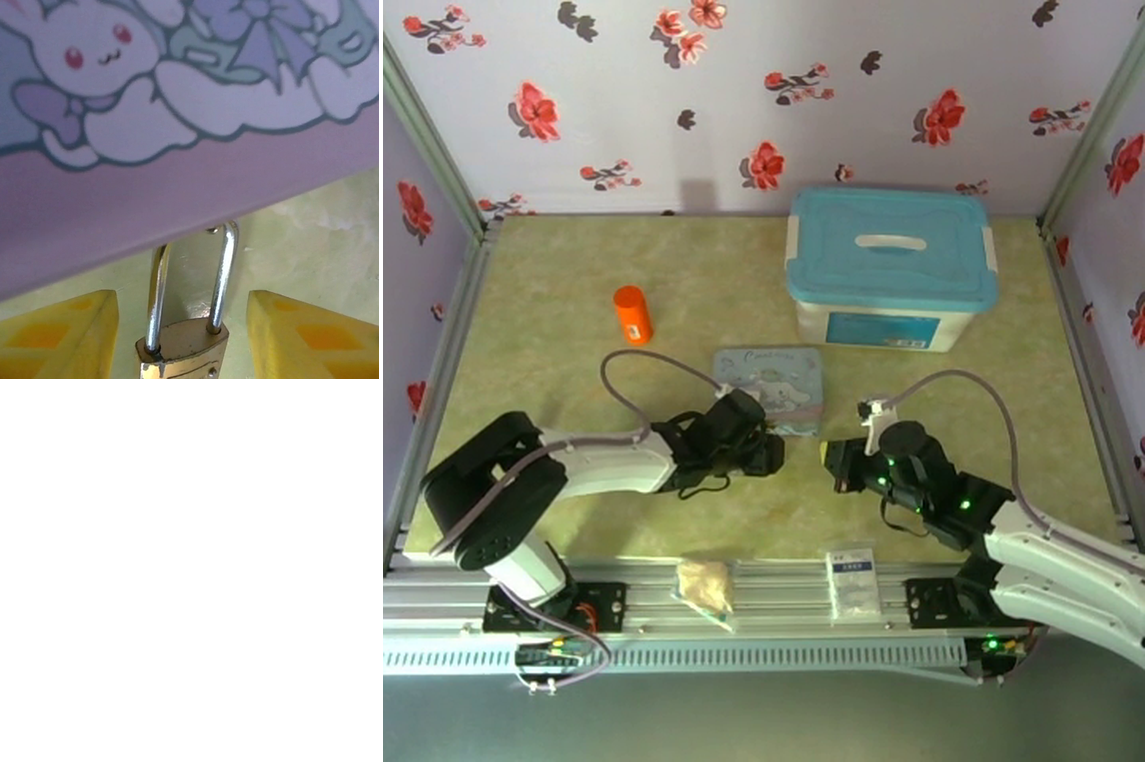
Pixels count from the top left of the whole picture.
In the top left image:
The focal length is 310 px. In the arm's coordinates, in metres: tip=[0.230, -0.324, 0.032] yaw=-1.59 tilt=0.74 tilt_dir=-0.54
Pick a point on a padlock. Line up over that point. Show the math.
Padlock: pixel (180, 350)
Going straight down, the gripper lands at: (160, 276)
Offset right in the picture: about -0.001 m
Offset up in the picture: about -0.018 m
Picture right, in the arm's axes = (cos(yaw), sin(yaw)) = (cos(-1.59), sin(-1.59)) = (-0.019, -1.000)
Picture up, in the arm's axes = (-sin(yaw), cos(yaw)) = (1.000, -0.019)
Move = offset right * picture right + offset up * picture up = -0.001 * (-0.019, -1.000) + (-0.018) * (1.000, -0.019) = (-0.018, 0.001) m
Target = tip + move = (0.230, -0.324) + (-0.018, 0.001) = (0.212, -0.323) m
Length of the move = sqrt((-0.018)^2 + 0.001^2) = 0.018 m
Lined up already (within 0.02 m)? 0.018 < 0.02, so yes
